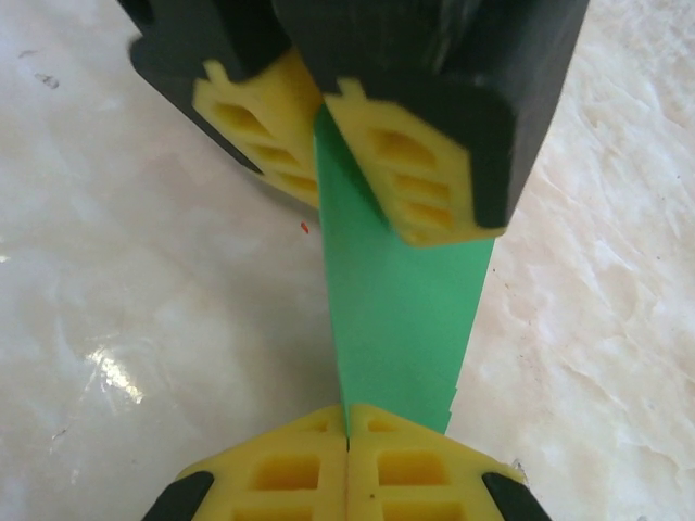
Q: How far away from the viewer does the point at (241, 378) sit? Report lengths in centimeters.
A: 11.0 centimeters
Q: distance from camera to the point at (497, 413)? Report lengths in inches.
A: 5.5 inches
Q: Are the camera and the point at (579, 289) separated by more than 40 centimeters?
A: no
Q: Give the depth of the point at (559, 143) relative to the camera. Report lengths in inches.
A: 8.3 inches
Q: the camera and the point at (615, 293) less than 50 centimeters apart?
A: yes
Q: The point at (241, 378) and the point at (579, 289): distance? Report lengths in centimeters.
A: 14.3 centimeters
